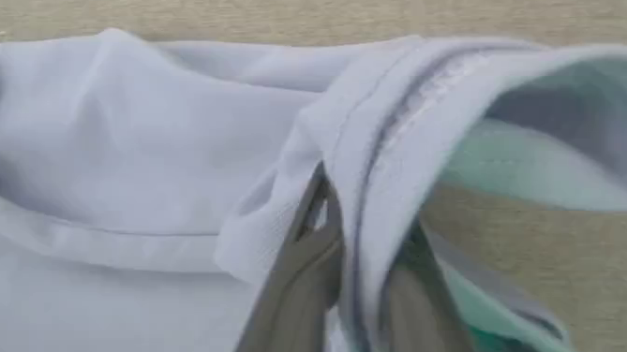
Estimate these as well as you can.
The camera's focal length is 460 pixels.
How far away does point (216, 0) sit from the point where this was shot?
[a] 18 inches [b] 9 inches [c] 5 inches [d] 37 inches
b
Point (115, 350) is how far from the camera?
[a] 8 inches [b] 11 inches
a
Quick one: depth of point (246, 22)?
[a] 9 inches [b] 4 inches
a
Please give distance of point (246, 22) from point (216, 0).
[a] 5 inches [b] 2 inches [c] 3 inches [d] 1 inch
d
What is the depth value of point (241, 35)?
[a] 9 inches [b] 2 inches [c] 4 inches [d] 6 inches
a
Depth of point (316, 38) from the viewer?
[a] 8 inches [b] 15 inches [c] 28 inches
a
So is point (4, 276) further from the camera than 3.5 inches, would you say?
[a] No [b] Yes
b
Next, the distance between point (4, 276) and point (316, 38).
[a] 7 inches [b] 2 inches [c] 4 inches [d] 3 inches
a
